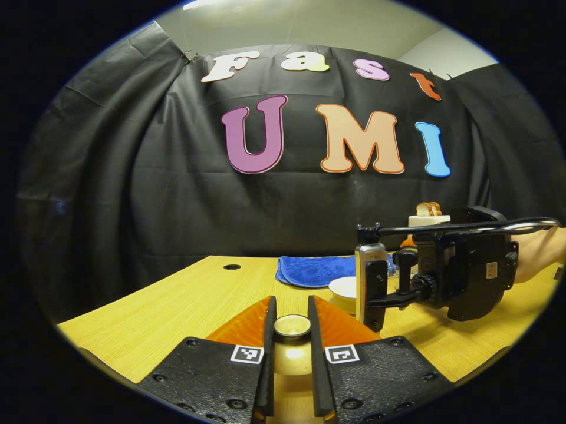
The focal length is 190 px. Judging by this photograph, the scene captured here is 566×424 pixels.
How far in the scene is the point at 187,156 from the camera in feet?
2.109

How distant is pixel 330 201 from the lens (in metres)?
0.628

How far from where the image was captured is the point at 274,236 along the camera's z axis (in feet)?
2.174

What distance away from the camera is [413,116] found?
58.8 cm

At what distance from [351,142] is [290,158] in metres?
0.226

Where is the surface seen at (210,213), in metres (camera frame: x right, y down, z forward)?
(-0.270, 0.005, 0.668)

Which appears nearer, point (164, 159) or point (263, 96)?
point (164, 159)

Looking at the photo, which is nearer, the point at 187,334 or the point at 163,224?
the point at 187,334

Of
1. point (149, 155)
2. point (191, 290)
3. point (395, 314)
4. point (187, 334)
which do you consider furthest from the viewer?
point (149, 155)

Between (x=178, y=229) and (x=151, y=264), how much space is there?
18.8 cm

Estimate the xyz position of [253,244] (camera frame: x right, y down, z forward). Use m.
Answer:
(-0.109, 0.132, 0.671)

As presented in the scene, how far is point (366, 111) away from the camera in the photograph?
60.7 cm

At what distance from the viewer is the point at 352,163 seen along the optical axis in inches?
23.82

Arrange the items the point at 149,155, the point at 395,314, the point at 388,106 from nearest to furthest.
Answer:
the point at 395,314 < the point at 149,155 < the point at 388,106

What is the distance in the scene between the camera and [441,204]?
1.874 feet

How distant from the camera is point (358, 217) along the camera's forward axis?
0.624 metres

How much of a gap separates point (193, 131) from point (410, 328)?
91.4 cm

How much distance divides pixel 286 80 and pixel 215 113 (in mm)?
347

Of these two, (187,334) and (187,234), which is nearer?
(187,334)

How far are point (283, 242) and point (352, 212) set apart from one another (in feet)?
0.884

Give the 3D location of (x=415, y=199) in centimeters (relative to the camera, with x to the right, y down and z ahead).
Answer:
(50.5, -5.9, 59.3)

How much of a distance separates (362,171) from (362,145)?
0.113 meters

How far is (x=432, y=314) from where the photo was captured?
180 millimetres
